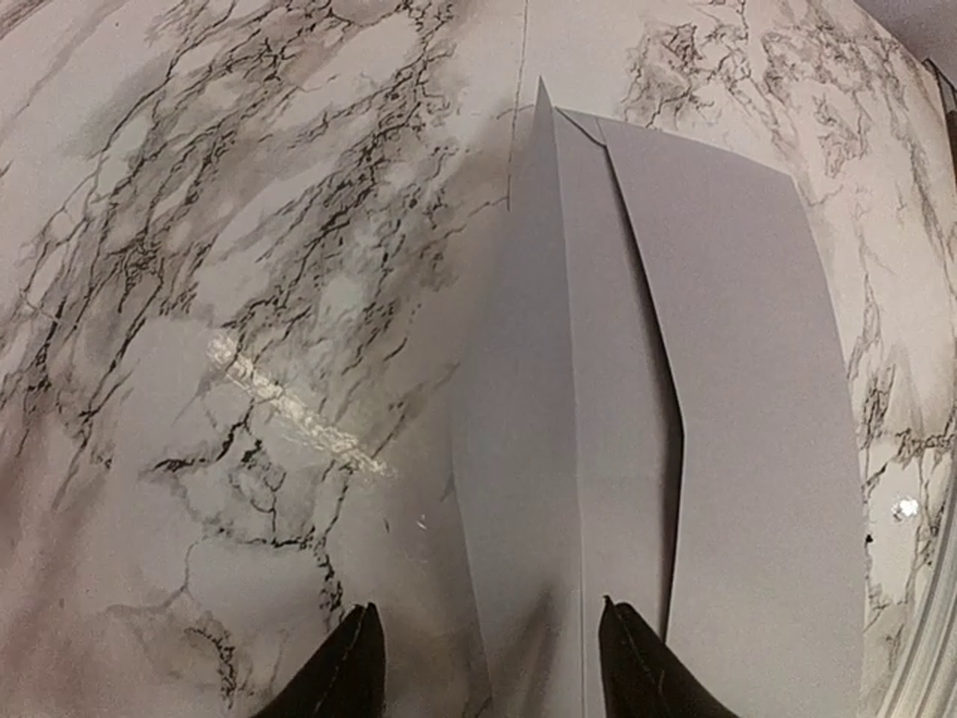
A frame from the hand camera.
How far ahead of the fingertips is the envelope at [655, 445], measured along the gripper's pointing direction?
~4.9 centimetres

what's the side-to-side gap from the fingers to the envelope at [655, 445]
right: 4.5 centimetres

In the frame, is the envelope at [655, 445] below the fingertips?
no

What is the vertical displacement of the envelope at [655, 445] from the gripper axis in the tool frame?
up: 1.3 centimetres

